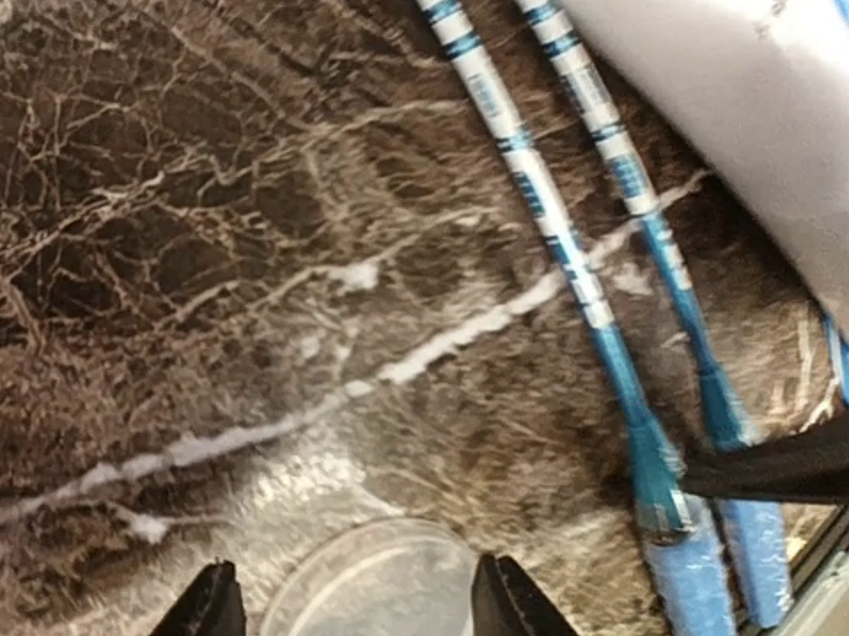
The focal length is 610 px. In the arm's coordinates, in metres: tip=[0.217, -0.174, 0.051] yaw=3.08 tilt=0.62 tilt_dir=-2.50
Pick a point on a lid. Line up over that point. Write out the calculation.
Lid: pixel (371, 613)
Spot straight below the gripper: (275, 507)
Gap right in the picture ≈ 0.024 m
Gap up in the picture ≈ -0.037 m
Picture right, in the arm's axes = (cos(yaw), sin(yaw)) = (cos(3.08), sin(3.08)) = (-0.998, 0.062)
Picture up, in the arm's axes = (-sin(yaw), cos(yaw)) = (-0.062, -0.998)
Move = gap right * picture right + gap up * picture up = 0.024 * (-0.998, 0.062) + (-0.037) * (-0.062, -0.998) = (-0.022, 0.038) m
Target = tip + move = (0.217, -0.174) + (-0.022, 0.038) = (0.195, -0.136) m
Distance to move = sqrt((-0.022)^2 + 0.038^2) = 0.044 m
Lined up to begin with (within 0.02 m)? 0.044 >= 0.02, so no
